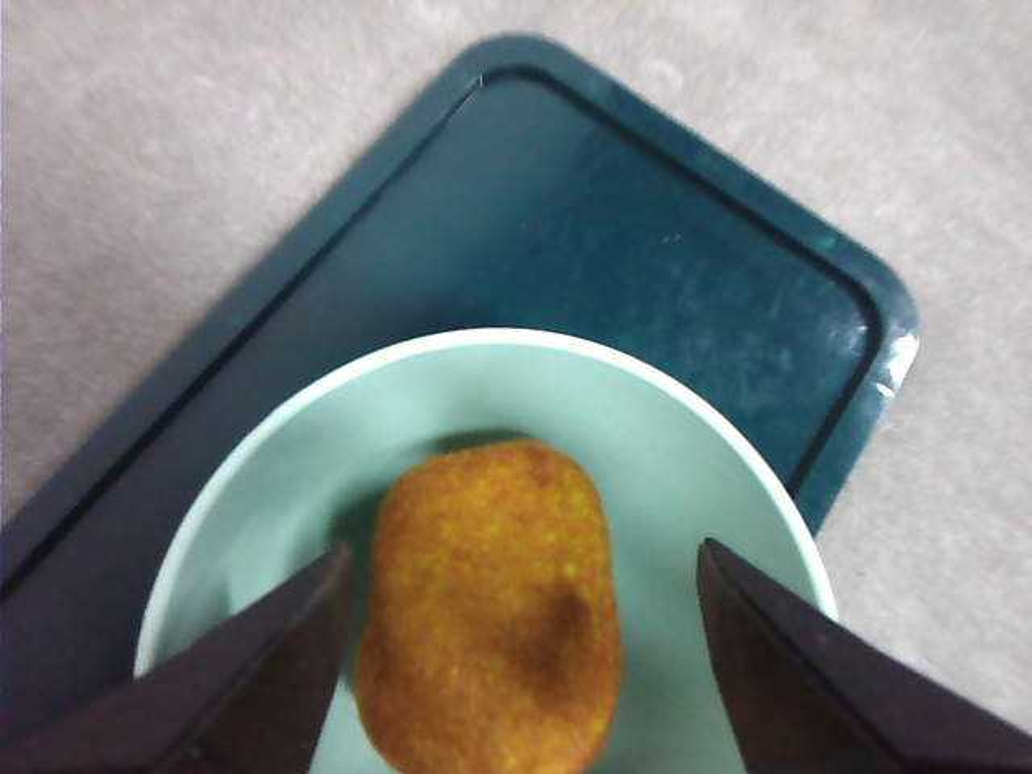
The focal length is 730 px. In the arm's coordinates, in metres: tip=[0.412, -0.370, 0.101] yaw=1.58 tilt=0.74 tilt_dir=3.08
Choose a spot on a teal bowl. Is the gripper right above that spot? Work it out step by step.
Teal bowl: pixel (679, 476)
Spot straight below the gripper: (527, 579)
Gap right in the image ≈ 0.034 m
Gap up in the image ≈ 0.023 m
Image right, in the arm's axes = (cos(yaw), sin(yaw)) = (cos(1.58), sin(1.58)) = (-0.009, 1.000)
Image up, in the arm's axes = (-sin(yaw), cos(yaw)) = (-1.000, -0.009)
Move = gap right × image right + gap up × image up = 0.034 × (-0.009, 1.000) + 0.023 × (-1.000, -0.009) = (-0.023, 0.034) m
Goal = tip + move = (0.412, -0.370) + (-0.023, 0.034) = (0.389, -0.336) m
Distance to move = √((-0.023)² + 0.034²) = 0.041 m
Lined up (within 0.02 m)? 0.041 ≥ 0.02, so no
